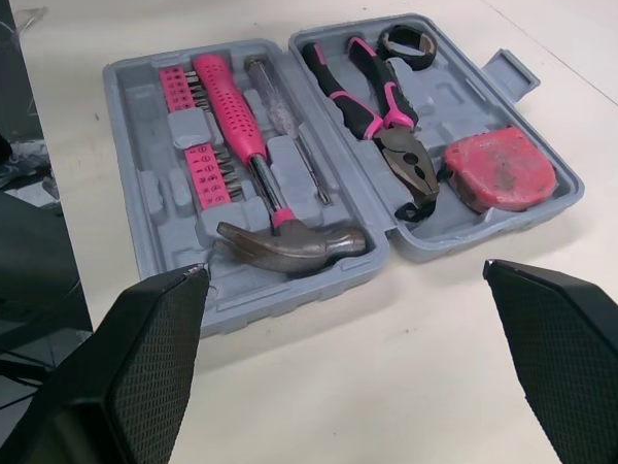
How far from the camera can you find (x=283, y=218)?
212 mm

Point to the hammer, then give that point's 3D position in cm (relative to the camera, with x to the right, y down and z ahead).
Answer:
(286,242), at (-1.1, 0.6, 19.8)

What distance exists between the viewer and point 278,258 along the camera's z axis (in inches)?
7.60

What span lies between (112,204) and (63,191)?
3.2 cm

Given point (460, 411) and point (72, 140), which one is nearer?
point (460, 411)

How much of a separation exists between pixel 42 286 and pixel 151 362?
14.27 inches

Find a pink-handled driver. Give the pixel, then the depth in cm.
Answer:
(231, 103), 25.3 cm

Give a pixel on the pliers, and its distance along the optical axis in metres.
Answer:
(385, 103), 0.267 metres

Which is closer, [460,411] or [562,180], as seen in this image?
[460,411]

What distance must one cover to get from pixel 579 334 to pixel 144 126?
0.256 meters

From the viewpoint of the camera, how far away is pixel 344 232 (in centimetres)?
21.0

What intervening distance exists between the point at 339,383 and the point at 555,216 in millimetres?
158

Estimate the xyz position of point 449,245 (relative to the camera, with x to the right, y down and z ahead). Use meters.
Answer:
(0.072, 0.007, 0.205)

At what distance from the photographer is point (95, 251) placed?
0.690 ft

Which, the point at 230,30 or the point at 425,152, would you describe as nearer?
the point at 425,152

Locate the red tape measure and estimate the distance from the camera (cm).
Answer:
(498, 168), 23.3 cm

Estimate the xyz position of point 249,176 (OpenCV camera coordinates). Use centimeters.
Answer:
(-3.5, -3.2, 23.8)

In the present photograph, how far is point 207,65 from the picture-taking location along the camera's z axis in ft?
0.906

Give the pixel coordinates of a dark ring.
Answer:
(421, 59)

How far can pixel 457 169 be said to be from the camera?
0.235 meters

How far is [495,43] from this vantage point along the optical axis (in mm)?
348

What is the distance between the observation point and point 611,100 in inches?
12.38

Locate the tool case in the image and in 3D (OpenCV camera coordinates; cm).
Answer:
(456,96), at (10.4, -9.5, 28.5)
